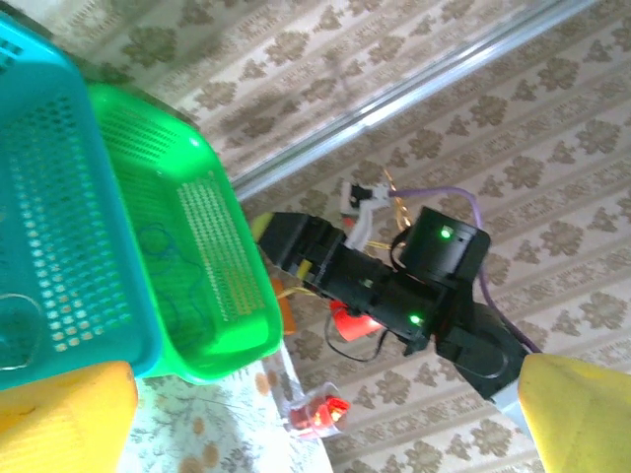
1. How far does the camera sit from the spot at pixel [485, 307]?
Close to 38.2 centimetres.
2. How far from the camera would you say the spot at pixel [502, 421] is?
69.9 centimetres.
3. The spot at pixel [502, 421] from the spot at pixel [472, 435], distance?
Approximately 6.0 centimetres.
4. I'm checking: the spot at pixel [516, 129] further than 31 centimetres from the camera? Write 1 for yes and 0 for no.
1
